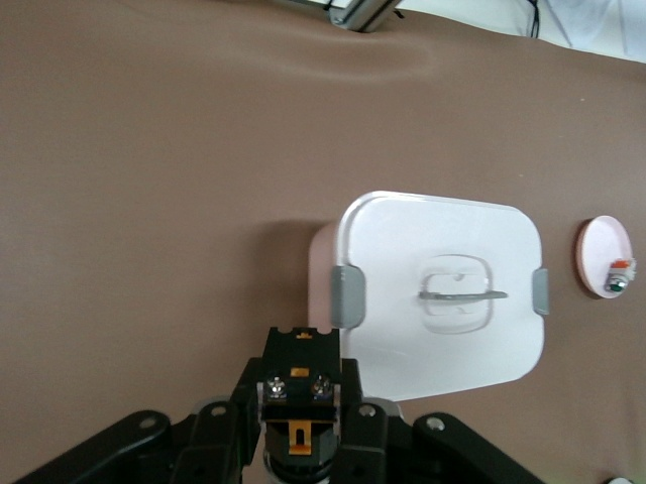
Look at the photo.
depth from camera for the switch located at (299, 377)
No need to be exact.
13 centimeters.

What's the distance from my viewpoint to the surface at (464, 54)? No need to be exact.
71 centimeters.

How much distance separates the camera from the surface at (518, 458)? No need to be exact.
72 centimeters.

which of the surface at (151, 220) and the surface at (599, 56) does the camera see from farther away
The surface at (599, 56).

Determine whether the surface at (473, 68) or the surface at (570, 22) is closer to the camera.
The surface at (473, 68).

